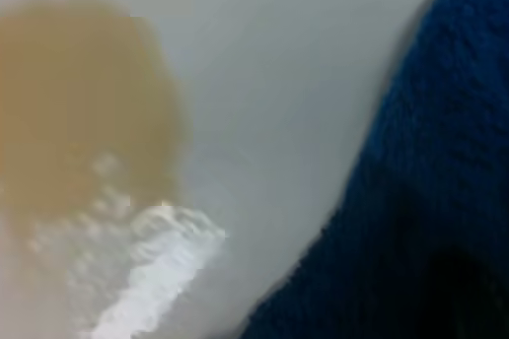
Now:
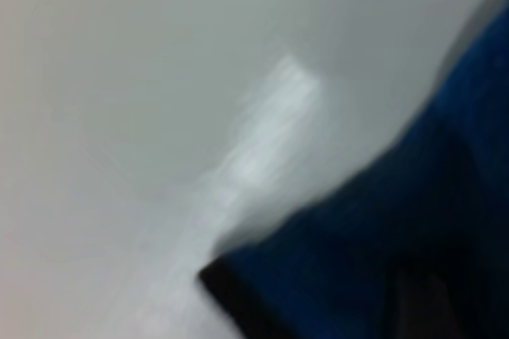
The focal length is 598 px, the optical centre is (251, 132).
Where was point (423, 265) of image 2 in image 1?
on the gripper
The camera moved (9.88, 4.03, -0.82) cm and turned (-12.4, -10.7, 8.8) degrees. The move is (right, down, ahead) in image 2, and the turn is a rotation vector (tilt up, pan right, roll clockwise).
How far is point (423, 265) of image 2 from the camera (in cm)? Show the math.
In image 1: it moves with the camera, so can't triangulate
Estimated depth ≈ 11.4 cm
